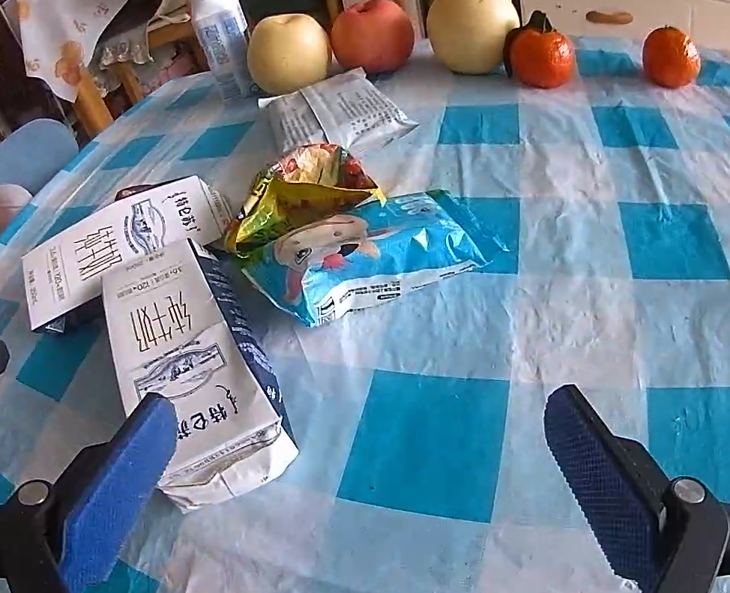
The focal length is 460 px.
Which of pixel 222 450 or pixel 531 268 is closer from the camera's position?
pixel 222 450

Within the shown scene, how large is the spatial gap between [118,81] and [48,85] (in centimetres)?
31.4

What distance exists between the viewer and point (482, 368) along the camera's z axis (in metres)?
0.179

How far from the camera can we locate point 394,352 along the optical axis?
7.64 inches

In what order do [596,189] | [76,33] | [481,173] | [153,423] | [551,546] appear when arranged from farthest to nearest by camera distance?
[76,33]
[481,173]
[596,189]
[551,546]
[153,423]

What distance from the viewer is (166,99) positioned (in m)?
0.497

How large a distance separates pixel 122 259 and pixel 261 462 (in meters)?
0.151

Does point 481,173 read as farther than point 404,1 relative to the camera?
No

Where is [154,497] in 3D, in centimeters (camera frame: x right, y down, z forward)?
(-8.8, 8.6, 16.6)

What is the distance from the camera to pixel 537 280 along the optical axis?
0.660 ft

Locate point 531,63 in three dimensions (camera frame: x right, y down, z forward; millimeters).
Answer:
(130, -178, 305)

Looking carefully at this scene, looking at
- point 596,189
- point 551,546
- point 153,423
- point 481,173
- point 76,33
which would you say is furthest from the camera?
point 76,33

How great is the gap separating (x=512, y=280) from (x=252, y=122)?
11.20 inches

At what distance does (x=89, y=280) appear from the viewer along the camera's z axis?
22.9 cm

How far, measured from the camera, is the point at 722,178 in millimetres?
212

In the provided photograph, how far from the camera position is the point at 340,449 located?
16.9 cm

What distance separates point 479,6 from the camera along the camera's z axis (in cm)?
30.3

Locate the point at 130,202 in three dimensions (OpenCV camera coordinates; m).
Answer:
(-0.142, -0.055, 0.246)

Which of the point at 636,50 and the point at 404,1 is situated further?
the point at 404,1

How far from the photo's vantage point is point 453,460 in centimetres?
15.7

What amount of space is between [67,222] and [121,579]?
32.1 cm

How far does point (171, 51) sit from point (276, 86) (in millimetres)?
1678

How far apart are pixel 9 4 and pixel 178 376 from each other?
1.557m
